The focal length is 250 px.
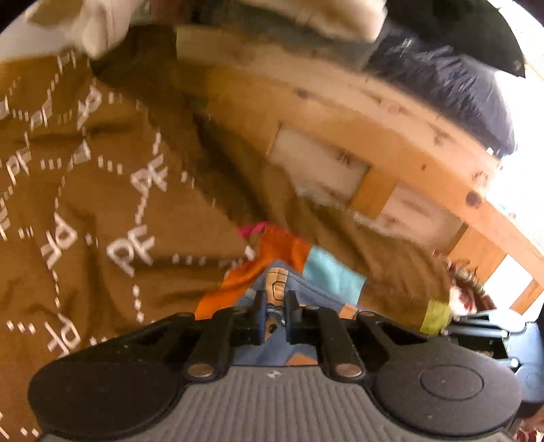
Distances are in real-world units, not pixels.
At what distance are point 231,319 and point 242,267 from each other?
10.9 cm

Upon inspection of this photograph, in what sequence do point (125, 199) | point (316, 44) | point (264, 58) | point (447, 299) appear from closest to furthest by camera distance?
point (125, 199)
point (447, 299)
point (316, 44)
point (264, 58)

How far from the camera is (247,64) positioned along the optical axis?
13.19 inches

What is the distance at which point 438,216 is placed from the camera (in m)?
0.346

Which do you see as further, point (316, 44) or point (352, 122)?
point (352, 122)

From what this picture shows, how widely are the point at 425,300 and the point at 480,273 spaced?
0.949 feet

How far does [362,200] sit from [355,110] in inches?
5.49

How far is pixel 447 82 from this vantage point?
0.240 m

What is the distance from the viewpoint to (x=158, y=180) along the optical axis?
0.182 m

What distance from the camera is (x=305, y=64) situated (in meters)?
0.318

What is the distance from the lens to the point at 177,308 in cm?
16.4

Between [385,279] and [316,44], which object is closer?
[385,279]

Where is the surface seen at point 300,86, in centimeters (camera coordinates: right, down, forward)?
(3.9, -22.6, 33.3)

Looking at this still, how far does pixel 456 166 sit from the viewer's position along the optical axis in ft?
1.019

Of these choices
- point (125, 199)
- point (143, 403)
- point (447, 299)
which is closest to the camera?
point (143, 403)

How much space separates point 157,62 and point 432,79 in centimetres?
36.5

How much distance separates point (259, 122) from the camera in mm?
369

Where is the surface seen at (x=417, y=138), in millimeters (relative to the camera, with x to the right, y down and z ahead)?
(214, -147, 315)

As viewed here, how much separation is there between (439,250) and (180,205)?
0.408 m

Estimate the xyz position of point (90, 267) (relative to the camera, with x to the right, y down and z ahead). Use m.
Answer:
(-0.126, 0.021, 0.138)

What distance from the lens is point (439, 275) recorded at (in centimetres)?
22.5

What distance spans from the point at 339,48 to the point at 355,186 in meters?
0.212

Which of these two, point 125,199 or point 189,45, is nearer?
point 125,199
